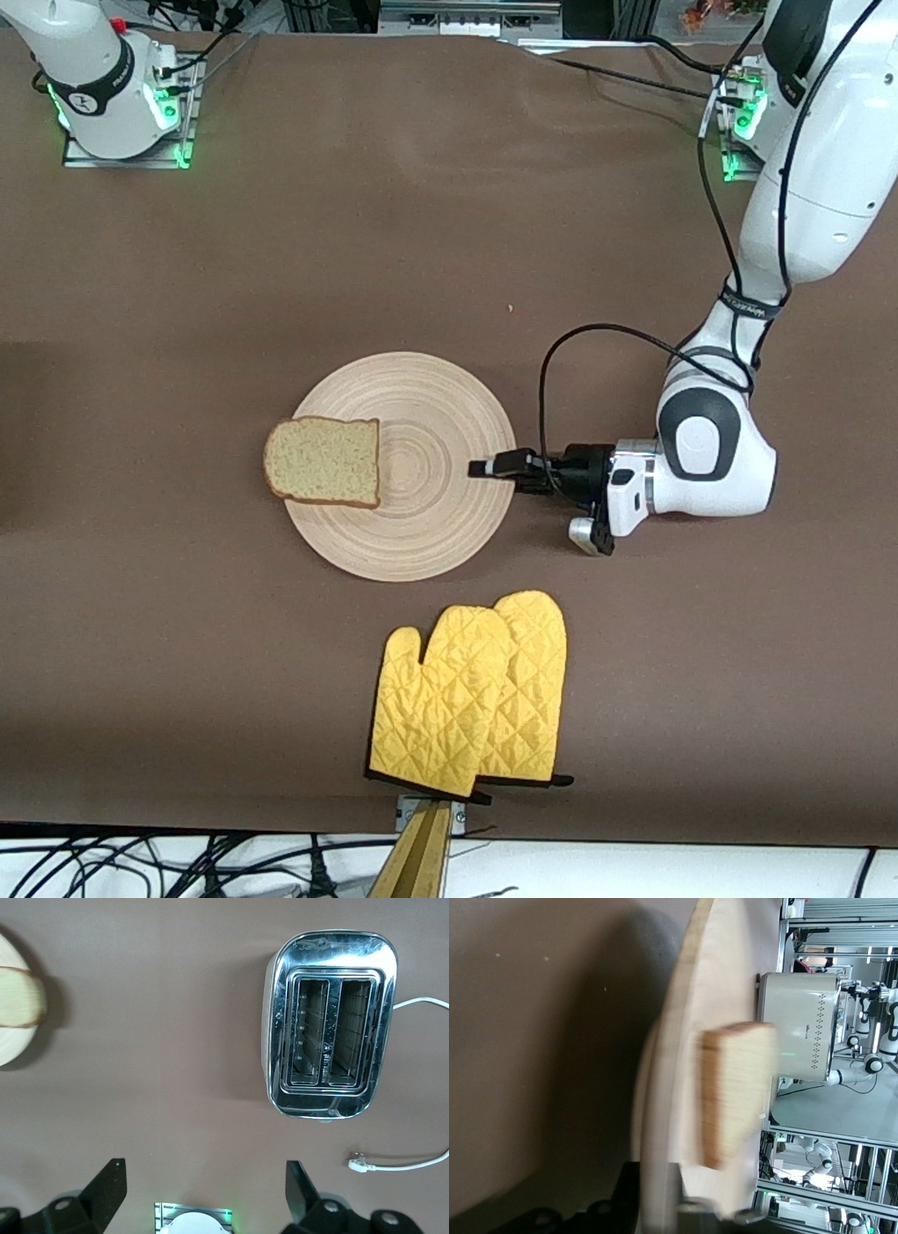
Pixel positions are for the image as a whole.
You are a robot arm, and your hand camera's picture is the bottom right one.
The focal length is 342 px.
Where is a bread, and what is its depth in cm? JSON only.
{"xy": [738, 1090], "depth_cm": 20.3}
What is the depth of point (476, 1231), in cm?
11.7
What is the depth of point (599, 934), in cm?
17.2
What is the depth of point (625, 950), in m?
0.198
